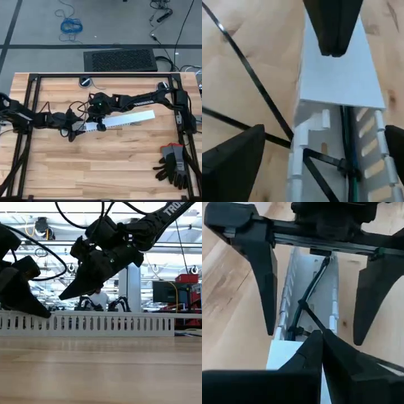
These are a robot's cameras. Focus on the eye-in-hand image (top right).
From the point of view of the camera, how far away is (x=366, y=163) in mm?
105

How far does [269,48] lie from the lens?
0.204m

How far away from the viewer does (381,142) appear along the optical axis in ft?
0.312

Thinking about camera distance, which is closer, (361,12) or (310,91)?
(310,91)

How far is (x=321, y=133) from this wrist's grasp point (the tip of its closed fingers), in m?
0.036

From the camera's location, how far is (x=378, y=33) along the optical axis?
0.837 feet

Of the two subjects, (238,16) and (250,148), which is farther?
(238,16)

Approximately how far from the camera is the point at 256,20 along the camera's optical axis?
0.234 meters

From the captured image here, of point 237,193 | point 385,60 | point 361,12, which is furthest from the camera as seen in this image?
point 361,12

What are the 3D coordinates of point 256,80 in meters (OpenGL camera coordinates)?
(-0.043, 0.020, -0.173)

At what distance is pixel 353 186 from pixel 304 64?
0.084 metres

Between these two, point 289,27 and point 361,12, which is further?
point 361,12

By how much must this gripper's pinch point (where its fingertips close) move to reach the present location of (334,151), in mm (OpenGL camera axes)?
(9, -18, -28)

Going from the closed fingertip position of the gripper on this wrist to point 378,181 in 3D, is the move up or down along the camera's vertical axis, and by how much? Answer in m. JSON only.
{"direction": "down", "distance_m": 0.022}

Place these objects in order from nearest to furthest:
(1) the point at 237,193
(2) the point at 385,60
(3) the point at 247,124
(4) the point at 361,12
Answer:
(1) the point at 237,193 → (3) the point at 247,124 → (2) the point at 385,60 → (4) the point at 361,12

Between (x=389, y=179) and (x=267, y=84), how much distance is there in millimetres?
126

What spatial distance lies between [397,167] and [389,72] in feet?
0.473

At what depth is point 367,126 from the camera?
4.29 inches

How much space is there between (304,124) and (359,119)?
4.2cm

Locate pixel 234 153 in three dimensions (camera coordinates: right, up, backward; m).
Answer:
(-0.027, -0.020, -0.071)

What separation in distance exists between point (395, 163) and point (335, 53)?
0.066m

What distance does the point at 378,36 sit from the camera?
0.251 m

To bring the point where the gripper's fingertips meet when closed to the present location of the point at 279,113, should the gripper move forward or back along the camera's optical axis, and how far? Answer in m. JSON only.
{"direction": "forward", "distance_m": 0.045}

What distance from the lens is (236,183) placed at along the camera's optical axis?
74mm

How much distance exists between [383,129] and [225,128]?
111 millimetres

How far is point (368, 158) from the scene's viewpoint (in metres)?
0.104

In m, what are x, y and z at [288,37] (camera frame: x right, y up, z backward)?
(-0.018, 0.077, -0.221)
